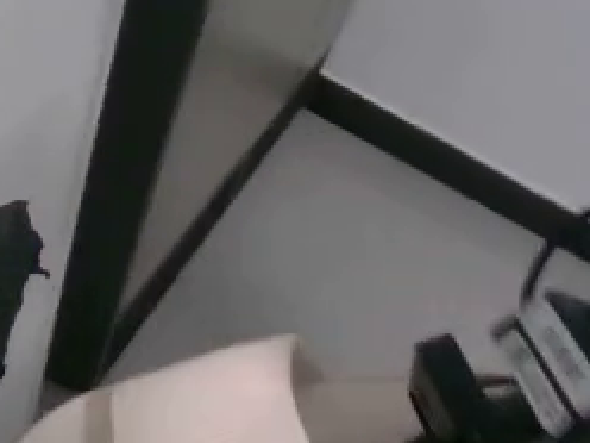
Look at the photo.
What's the z-distance of the spot at (151, 160) from the camera?
A: 0.58 meters B: 0.29 meters
Answer:
A
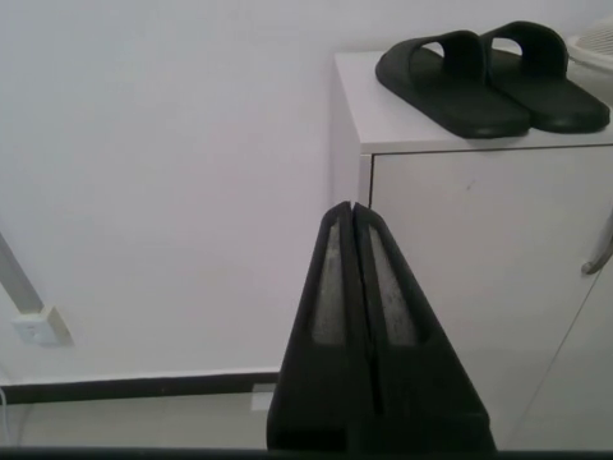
What's the z-distance of the spot at (497, 201) from the camera?
A: 0.65 meters B: 0.36 meters C: 1.18 meters
Answer:
B
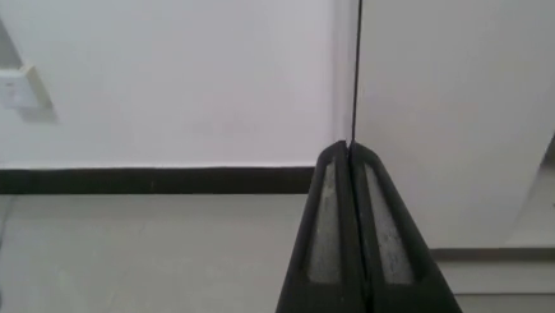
What's the z-distance of the spot at (551, 161) from the camera?
A: 1.31 meters B: 0.71 meters
Answer:
B
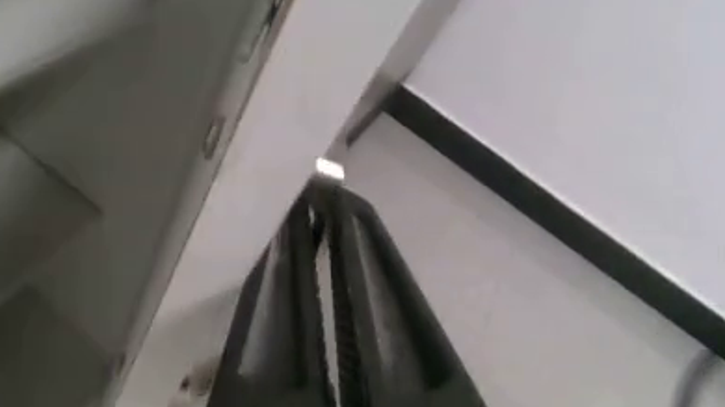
What's the z-distance of the spot at (627, 69) from the camera?
A: 1.08 meters B: 0.69 meters
Answer:
A
